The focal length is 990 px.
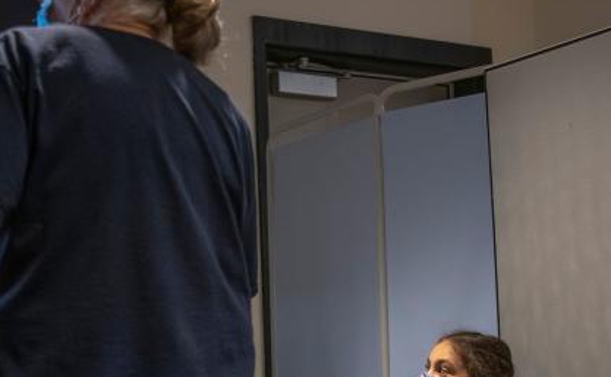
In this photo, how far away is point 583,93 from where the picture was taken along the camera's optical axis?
286 centimetres

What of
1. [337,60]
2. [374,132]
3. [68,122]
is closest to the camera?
[68,122]

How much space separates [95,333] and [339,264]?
249 cm

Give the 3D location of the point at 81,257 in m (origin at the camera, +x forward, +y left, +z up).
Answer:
(1.03, 0.24, -0.07)

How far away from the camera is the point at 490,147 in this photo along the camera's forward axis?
124 inches

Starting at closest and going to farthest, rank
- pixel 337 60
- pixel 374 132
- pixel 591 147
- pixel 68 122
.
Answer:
pixel 68 122 < pixel 591 147 < pixel 374 132 < pixel 337 60

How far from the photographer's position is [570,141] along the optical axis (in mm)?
2896

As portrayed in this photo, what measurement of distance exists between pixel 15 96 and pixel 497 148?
226 cm

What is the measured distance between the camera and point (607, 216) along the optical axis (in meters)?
2.78

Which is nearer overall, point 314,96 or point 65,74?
point 65,74

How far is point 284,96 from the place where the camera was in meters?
4.32

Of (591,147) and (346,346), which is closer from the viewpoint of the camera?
(591,147)

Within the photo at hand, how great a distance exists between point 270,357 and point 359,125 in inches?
36.3

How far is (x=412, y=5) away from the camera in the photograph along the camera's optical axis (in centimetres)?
419

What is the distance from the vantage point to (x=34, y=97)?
3.48 ft

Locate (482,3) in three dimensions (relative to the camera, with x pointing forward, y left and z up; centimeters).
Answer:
(441, -77, 79)

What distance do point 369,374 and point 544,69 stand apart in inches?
44.7

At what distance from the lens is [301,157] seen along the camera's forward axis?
368 cm

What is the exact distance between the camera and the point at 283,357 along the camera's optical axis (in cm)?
363

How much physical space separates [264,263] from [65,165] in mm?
2697

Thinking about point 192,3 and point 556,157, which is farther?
point 556,157

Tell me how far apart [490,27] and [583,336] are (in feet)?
6.45

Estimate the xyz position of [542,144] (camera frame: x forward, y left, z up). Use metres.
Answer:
(2.98, -0.70, 0.13)
